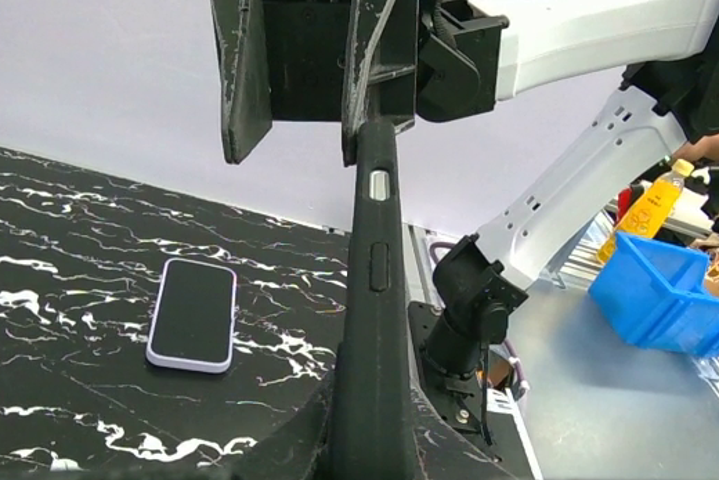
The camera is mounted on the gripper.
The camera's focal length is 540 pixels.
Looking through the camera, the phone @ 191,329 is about 51.8 centimetres away.
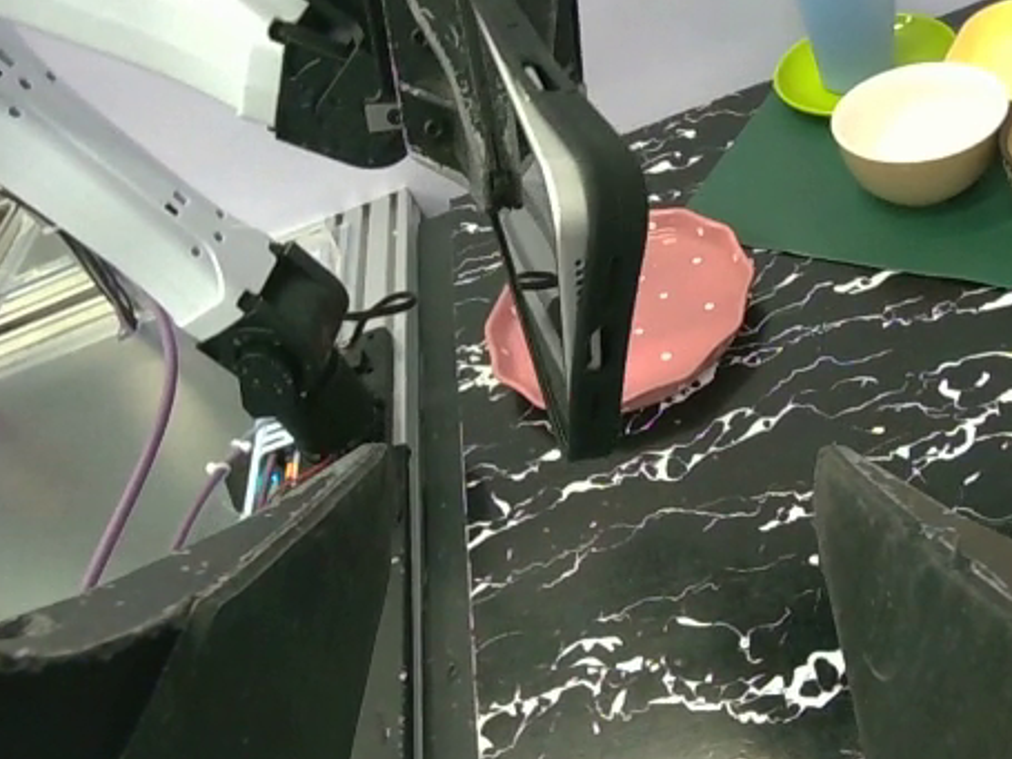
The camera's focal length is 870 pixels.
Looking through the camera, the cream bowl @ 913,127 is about 62.4 centimetres away.
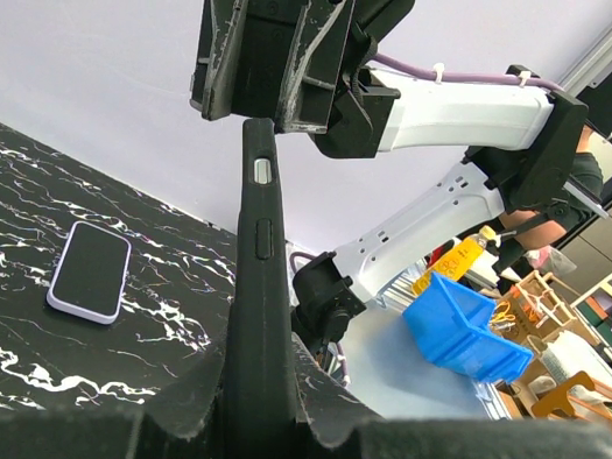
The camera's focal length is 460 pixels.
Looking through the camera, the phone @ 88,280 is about 51.5 centimetres away.
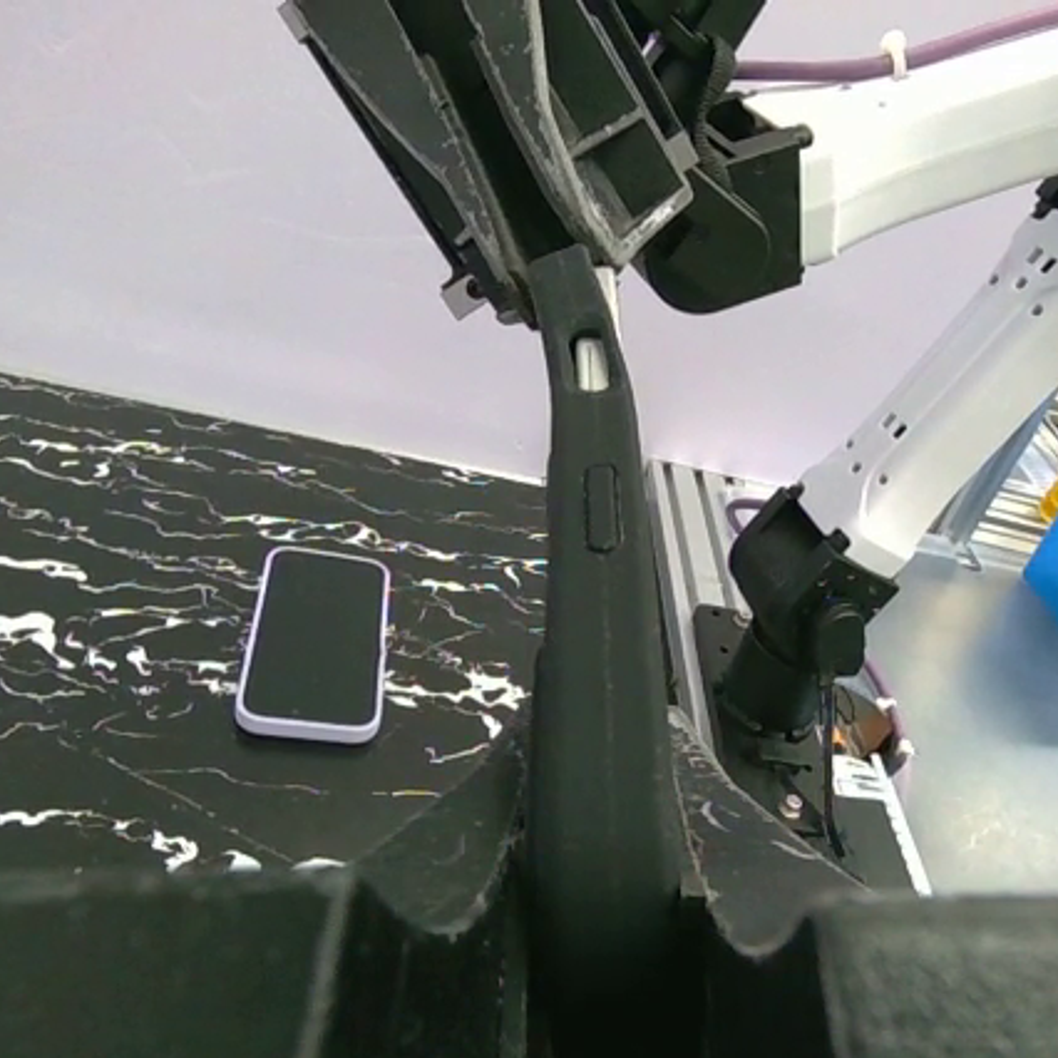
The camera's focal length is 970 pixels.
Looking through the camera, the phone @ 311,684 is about 53.2 centimetres away.
